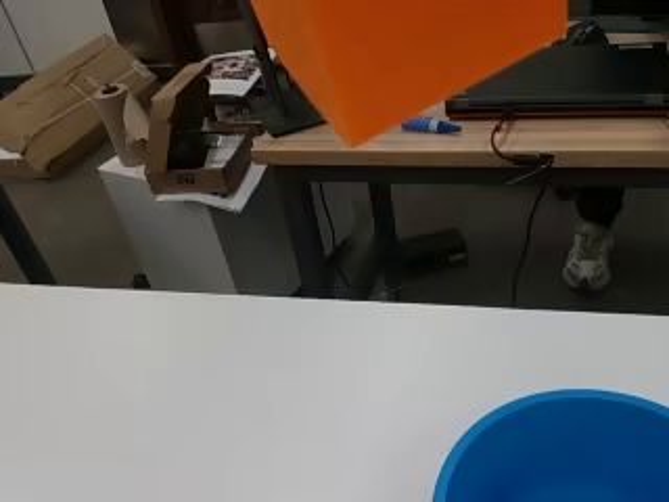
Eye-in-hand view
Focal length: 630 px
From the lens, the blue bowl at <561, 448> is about 0.39 m away.
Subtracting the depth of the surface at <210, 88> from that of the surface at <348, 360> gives -1.09 m.
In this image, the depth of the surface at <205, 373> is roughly 0.58 m.
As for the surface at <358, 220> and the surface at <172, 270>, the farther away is the surface at <358, 220>.
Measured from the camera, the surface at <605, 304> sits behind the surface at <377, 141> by 0.65 m.
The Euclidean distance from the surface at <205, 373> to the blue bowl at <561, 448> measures 0.31 m.
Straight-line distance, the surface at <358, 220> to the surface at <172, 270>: 0.69 m.
